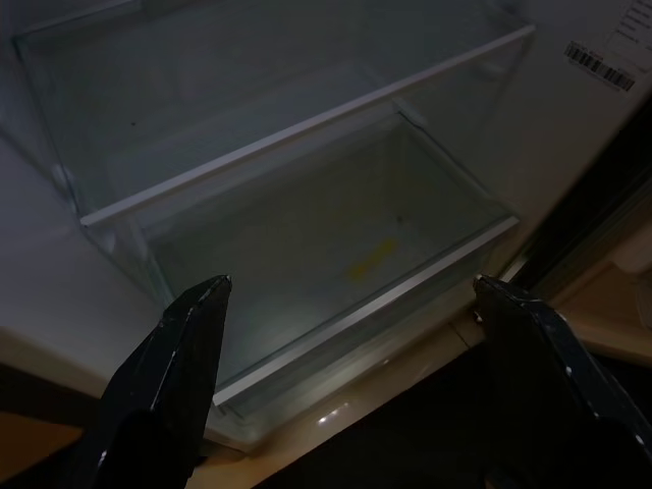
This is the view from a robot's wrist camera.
In the real scene, point (348,331) and point (218,317) are separated by 44.2 cm, point to point.
Taking depth into account, point (236,389) and point (420,118) are 44.6 cm apart.
The distance between the lens and point (218,317) is 10.0 cm.
The direct distance between point (593,387) and point (590,235) works out to 51.2 cm.
Along the camera's viewing axis, point (593,387) is 6.8 cm out.
In this image, the depth of point (420,118) is roughly 61.2 cm.
